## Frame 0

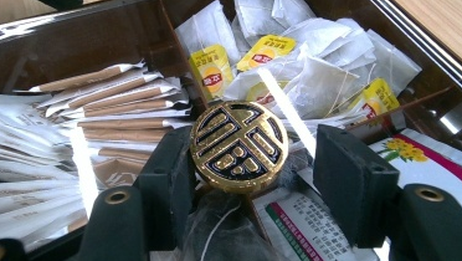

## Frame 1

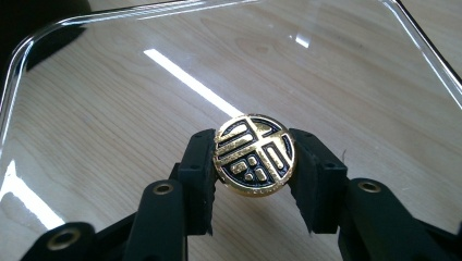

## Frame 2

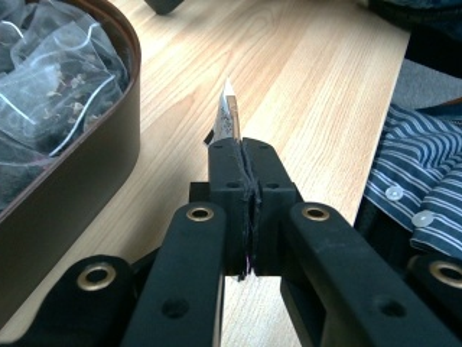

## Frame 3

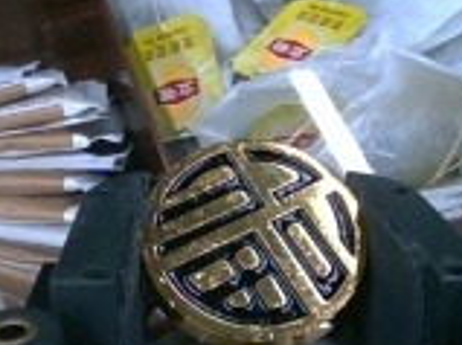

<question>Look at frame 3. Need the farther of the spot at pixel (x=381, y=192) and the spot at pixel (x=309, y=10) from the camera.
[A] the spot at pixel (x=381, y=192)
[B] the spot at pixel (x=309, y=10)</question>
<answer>B</answer>
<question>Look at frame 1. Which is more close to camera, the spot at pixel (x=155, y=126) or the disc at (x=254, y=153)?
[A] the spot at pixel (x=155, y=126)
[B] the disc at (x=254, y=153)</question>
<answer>B</answer>
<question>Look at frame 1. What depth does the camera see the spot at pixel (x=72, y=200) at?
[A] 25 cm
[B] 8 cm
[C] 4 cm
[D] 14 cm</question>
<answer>D</answer>
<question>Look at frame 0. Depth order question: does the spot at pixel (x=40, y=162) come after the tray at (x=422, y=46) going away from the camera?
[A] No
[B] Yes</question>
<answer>A</answer>
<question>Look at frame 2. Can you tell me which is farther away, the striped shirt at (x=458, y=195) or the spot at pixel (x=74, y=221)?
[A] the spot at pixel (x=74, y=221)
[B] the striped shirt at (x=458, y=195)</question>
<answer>B</answer>
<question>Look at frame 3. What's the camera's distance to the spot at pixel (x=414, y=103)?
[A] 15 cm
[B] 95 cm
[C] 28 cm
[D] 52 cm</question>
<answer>A</answer>
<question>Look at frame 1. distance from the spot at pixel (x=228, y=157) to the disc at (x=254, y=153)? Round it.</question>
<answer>1 cm.</answer>
